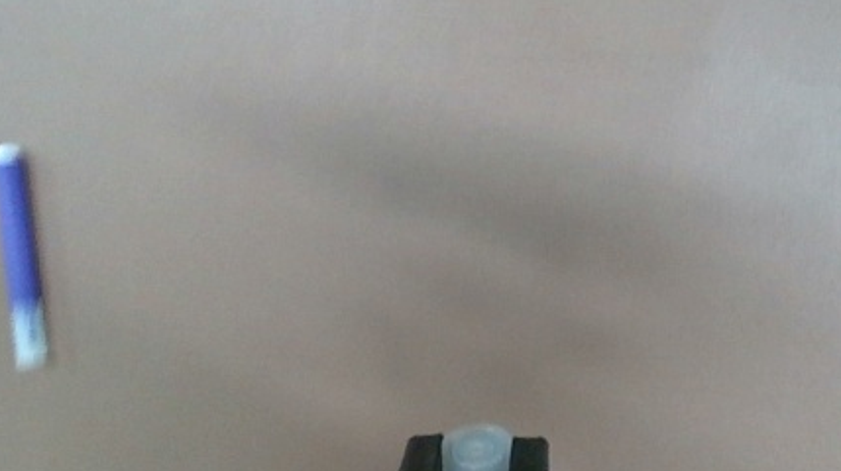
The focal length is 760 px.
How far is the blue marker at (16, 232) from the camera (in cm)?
48.1
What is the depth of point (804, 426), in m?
0.348
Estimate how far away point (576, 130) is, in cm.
37.2
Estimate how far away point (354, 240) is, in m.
0.410
